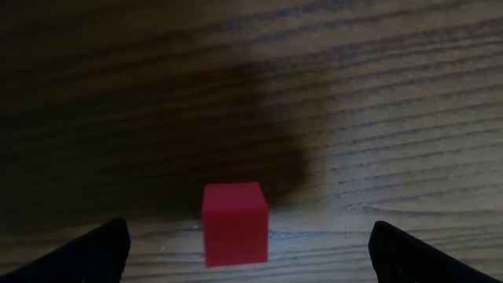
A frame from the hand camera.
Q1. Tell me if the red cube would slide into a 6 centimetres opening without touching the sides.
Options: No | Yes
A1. Yes

